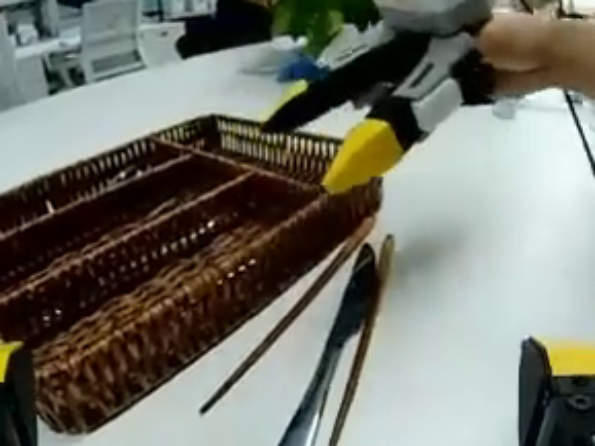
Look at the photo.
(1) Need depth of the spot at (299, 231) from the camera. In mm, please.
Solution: Approx. 304 mm
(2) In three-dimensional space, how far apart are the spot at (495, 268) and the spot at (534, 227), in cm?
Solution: Approx. 8.3 cm
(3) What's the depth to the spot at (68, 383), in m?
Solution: Approx. 0.181 m
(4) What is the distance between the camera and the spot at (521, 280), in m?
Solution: Approx. 0.302 m
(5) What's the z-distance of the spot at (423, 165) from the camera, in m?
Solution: Approx. 0.488 m
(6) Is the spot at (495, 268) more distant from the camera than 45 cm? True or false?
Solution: False
